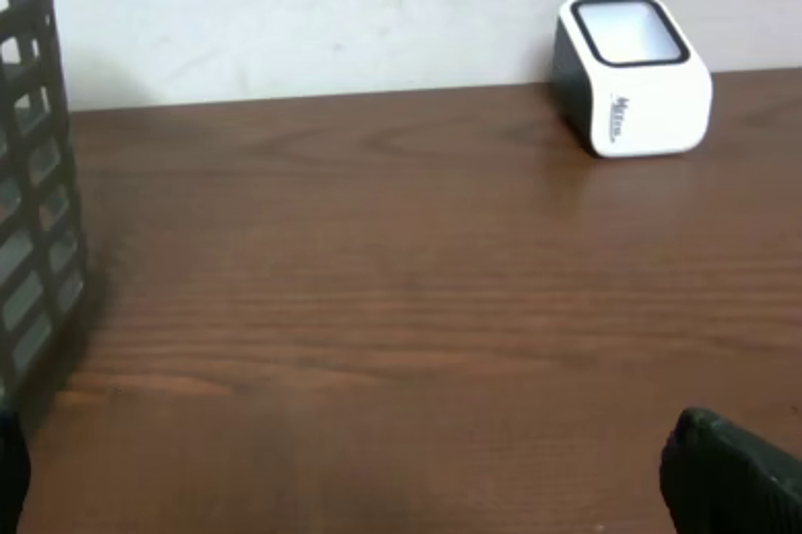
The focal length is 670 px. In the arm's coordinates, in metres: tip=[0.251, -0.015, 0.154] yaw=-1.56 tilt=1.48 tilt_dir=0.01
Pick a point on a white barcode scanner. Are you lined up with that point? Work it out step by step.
White barcode scanner: pixel (631, 79)
Where the gripper would land if it went straight down: below the picture
Gap right in the picture ~ 0.194 m
Gap up in the picture ~ 0.368 m
Picture right, in the arm's axes = (cos(yaw), sin(yaw)) = (cos(-1.56), sin(-1.56)) = (0.011, -1.000)
Picture up, in the arm's axes = (-sin(yaw), cos(yaw)) = (1.000, 0.011)
Move = gap right * picture right + gap up * picture up = 0.194 * (0.011, -1.000) + 0.368 * (1.000, 0.011) = (0.370, -0.190) m
Target = tip + move = (0.251, -0.015) + (0.370, -0.190) = (0.621, -0.205) m
Distance to move = sqrt(0.370**2 + (-0.190)**2) = 0.416 m
Lined up (within 0.02 m)? 0.416 >= 0.02, so no
